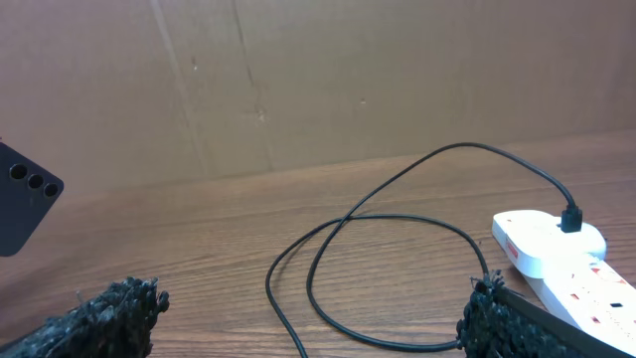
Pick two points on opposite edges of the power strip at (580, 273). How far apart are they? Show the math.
Physical size ≈ 6.2 cm
Edges: (542, 302), (604, 256)
Size in the image = √((604 − 542)² + (302 − 256)²) = 77 px
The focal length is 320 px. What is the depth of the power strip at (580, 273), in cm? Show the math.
Depth = focal length × physical size / size in the image = 320 × 6.2 / 77 = 25.8 cm
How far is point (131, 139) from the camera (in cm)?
66.0
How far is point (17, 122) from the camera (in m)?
0.665
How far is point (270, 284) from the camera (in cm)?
36.5
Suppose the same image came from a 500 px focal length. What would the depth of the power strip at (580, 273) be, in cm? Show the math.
Depth = focal length × physical size / size in the image = 500 × 6.2 / 77 = 40.3 cm
